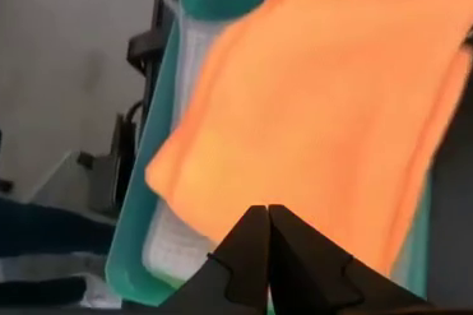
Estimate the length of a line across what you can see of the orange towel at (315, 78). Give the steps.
Physical size: about 14.9 cm
Edge pixels: (217, 40), (444, 128)
Size in the image = sqrt((444 - 217)^2 + (128 - 40)^2) = 243 px
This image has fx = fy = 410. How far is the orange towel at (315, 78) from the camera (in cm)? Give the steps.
Distance from the camera = focal length * physical size / size in the image = 410 * 14.9 / 243 = 25.1 cm
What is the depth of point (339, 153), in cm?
24.0
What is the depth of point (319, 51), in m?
0.256
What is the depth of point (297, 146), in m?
0.249
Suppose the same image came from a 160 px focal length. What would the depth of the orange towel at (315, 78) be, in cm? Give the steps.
Distance from the camera = focal length * physical size / size in the image = 160 * 14.9 / 243 = 9.8 cm
